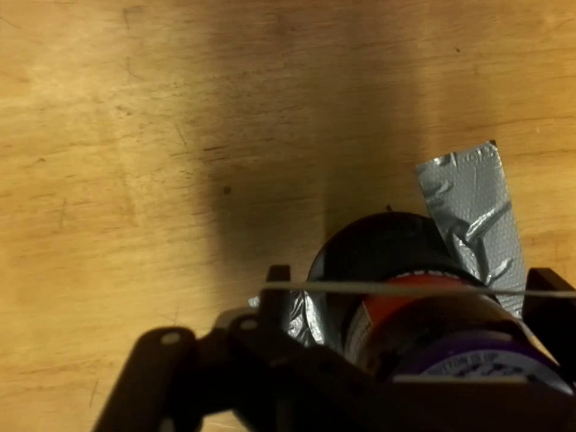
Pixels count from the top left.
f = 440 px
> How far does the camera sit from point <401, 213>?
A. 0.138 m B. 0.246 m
B
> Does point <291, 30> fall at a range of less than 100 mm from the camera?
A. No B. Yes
A
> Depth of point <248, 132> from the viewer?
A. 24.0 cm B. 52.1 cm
A
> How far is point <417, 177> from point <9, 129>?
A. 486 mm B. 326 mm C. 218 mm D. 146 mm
C
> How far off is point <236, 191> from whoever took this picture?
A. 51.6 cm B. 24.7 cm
B
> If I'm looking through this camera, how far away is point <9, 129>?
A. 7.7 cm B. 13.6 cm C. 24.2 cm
C
